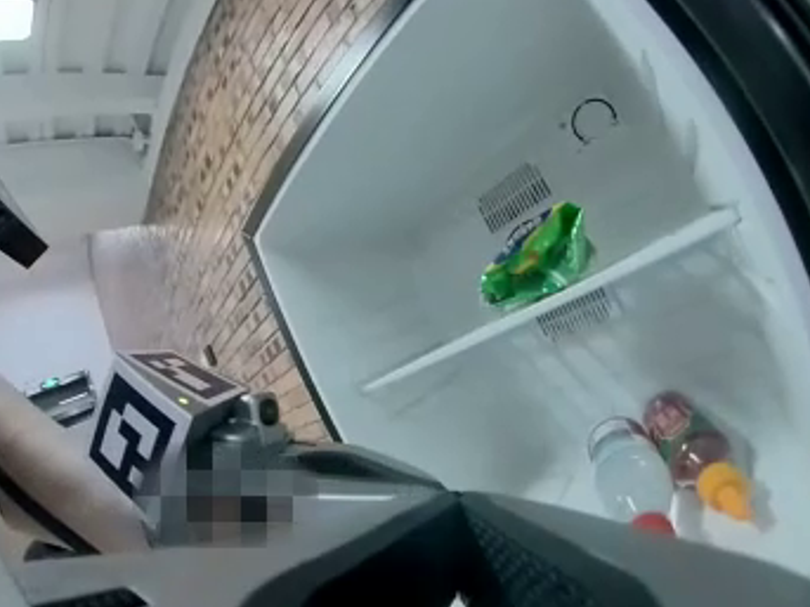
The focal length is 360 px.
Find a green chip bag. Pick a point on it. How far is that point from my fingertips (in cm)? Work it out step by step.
Where the fingertips would meet: pixel (436, 476), depth: about 10.7 cm
Green chip bag: pixel (549, 251), depth: about 24.3 cm
Forward = object depth - fingertip depth = 24.3 - 10.7 = 13.6 cm
Right of the fingertips: about 7.0 cm
Down from the fingertips: about -9.3 cm
Distance = sqrt(forward^2 + right^2 + down^2) = sqrt(13.6^2 + 7.0^2 + (-9.3)^2) = 17.9 cm
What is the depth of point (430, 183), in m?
0.388
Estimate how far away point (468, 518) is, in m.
0.096
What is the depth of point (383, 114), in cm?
24.9
